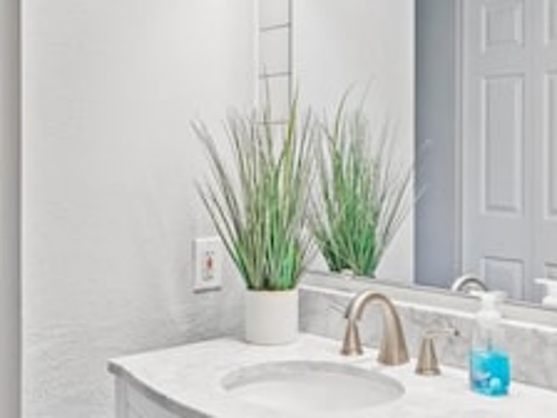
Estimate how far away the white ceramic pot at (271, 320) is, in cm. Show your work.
Endpoints: (271, 290), (271, 345)
Actual size ≈ 12.0 cm
Size in the image = 345 - 290 = 55 px
Focal length ≈ 840 px
Distance = focal length * actual size / size in the image = 840 * 12.0 / 55 = 183.3 cm
